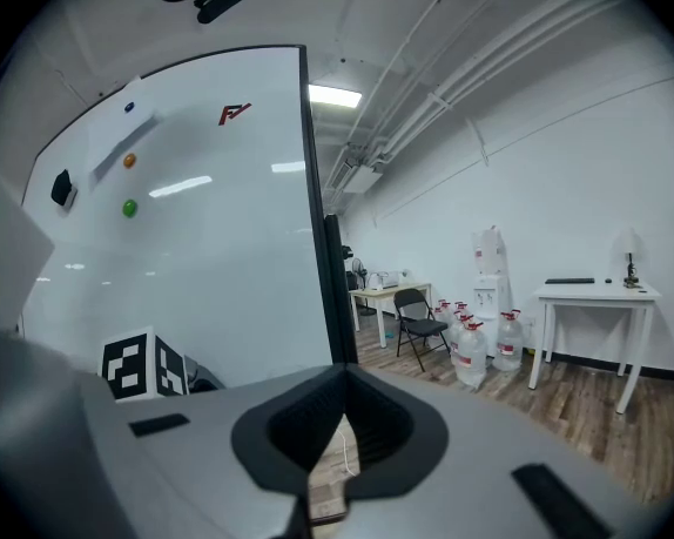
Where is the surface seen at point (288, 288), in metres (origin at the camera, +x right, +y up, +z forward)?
(-0.073, -0.028, 0.262)

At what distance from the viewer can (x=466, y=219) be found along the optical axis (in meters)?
1.868

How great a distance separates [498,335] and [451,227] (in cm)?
146.1

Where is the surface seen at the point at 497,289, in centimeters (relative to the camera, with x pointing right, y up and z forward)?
(158.2, -18.4, 137.6)

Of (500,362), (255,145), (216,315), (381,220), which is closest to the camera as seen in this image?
(216,315)

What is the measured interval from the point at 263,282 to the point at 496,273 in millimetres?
2127

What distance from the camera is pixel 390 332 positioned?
107.33 inches

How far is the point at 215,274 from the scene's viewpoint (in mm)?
240

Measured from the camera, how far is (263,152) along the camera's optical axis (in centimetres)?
26.8

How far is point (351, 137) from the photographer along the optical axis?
251.9 centimetres

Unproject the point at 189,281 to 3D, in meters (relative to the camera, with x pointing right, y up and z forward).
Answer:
(-0.227, -0.016, 0.230)

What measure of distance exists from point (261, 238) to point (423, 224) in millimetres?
2837

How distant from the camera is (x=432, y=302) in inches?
99.44

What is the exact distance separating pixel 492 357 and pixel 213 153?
8.116ft

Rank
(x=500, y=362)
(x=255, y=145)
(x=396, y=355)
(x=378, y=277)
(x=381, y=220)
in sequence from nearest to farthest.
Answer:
1. (x=255, y=145)
2. (x=500, y=362)
3. (x=396, y=355)
4. (x=378, y=277)
5. (x=381, y=220)

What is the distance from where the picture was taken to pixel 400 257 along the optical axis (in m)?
3.193

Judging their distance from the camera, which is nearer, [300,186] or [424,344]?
[300,186]

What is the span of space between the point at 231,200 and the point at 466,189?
8.266 ft

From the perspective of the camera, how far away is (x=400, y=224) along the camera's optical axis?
121.36 inches

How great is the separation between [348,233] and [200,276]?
5.341 meters

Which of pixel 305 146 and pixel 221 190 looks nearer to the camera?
pixel 221 190

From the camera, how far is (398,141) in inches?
83.78

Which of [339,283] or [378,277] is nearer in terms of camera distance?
[339,283]
